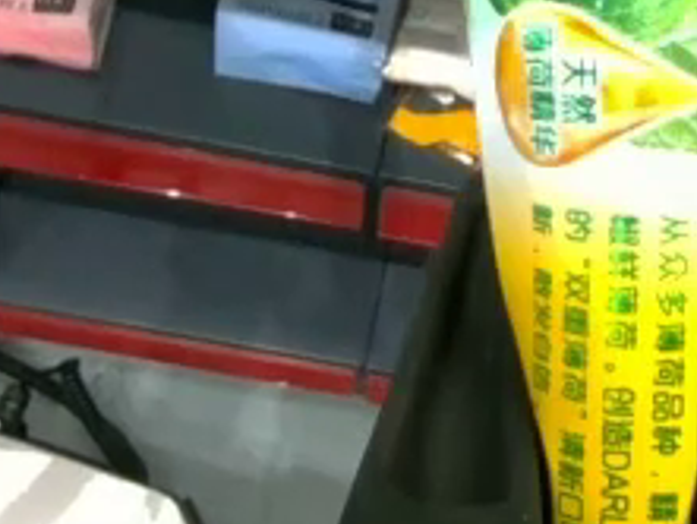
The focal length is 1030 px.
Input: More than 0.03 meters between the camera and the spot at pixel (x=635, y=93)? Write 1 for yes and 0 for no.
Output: 1
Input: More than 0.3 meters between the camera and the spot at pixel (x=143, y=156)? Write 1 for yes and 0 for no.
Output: 1
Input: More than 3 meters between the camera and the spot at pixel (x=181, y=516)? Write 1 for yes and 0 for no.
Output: 0
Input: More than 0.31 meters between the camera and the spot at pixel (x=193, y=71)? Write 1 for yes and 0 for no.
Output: 1
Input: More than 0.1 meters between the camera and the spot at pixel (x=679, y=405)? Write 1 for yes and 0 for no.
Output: 0
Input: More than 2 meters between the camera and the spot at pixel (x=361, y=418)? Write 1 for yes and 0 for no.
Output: 0
